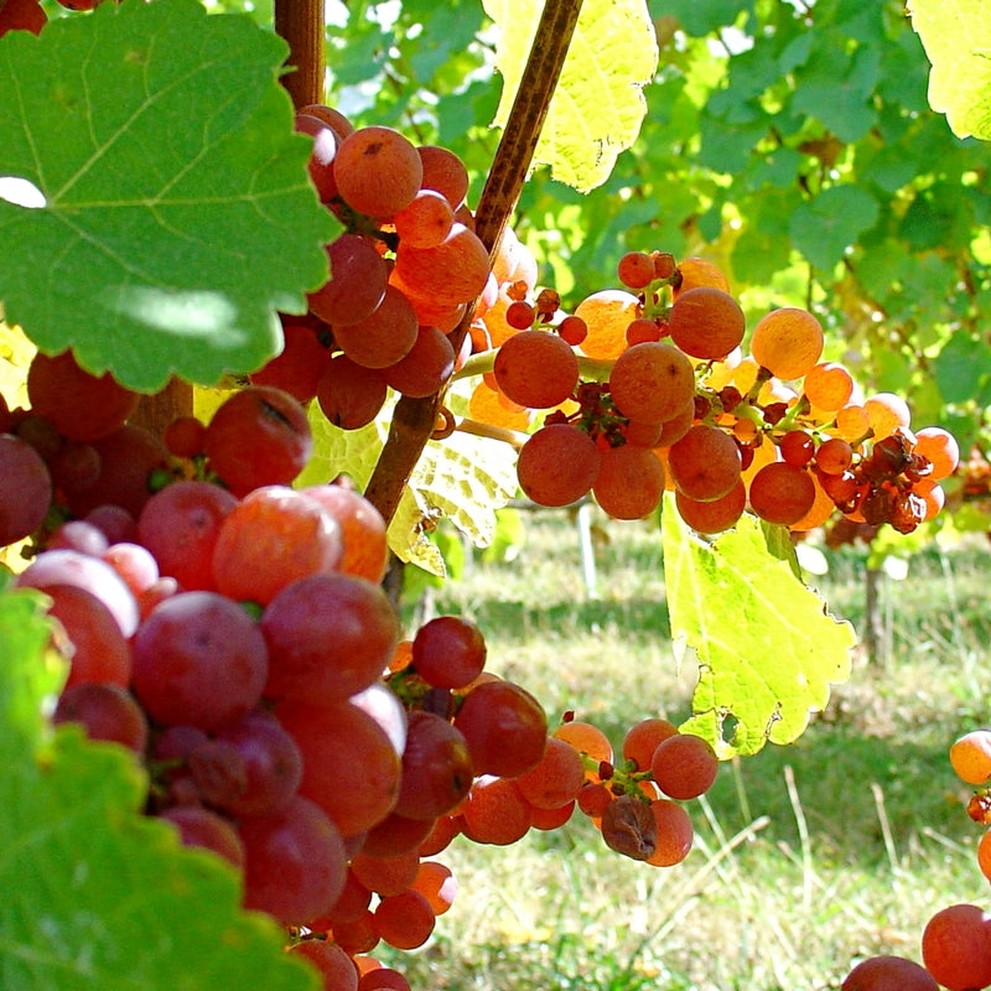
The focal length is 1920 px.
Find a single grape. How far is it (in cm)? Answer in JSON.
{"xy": [198, 662], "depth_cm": 20.4}
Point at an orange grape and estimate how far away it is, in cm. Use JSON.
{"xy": [536, 369], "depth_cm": 30.5}
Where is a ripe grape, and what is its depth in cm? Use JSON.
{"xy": [344, 762], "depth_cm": 21.6}
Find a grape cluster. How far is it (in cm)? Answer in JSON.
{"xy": [702, 408], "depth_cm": 32.0}
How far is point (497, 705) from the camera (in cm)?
25.6
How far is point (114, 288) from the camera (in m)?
0.241
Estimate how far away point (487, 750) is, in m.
0.256
